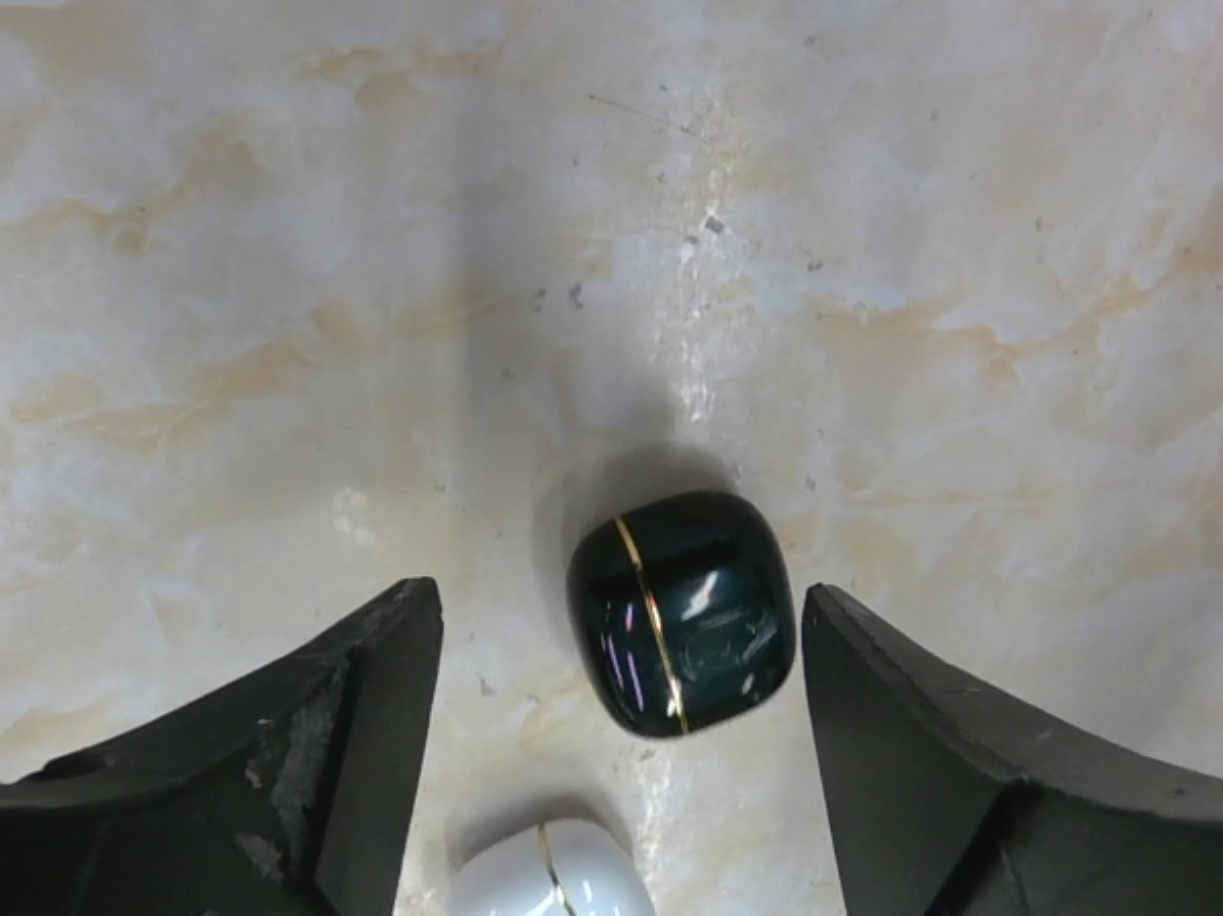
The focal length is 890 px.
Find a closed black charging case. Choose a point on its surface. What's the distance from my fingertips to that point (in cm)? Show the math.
Where the fingertips would meet: pixel (613, 606), depth ≈ 14.9 cm
Closed black charging case: pixel (682, 610), depth ≈ 16.8 cm
Forward = object depth − fingertip depth = 16.8 − 14.9 = 1.9 cm
Right of the fingertips ≈ 1.3 cm
Down from the fingertips ≈ 0.3 cm
Distance = √(forward² + right² + down²) = √(1.9² + 1.3² + 0.3²) = 2.3 cm
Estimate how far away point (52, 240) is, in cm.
13.7
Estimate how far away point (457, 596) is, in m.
0.183
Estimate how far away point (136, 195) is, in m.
0.137
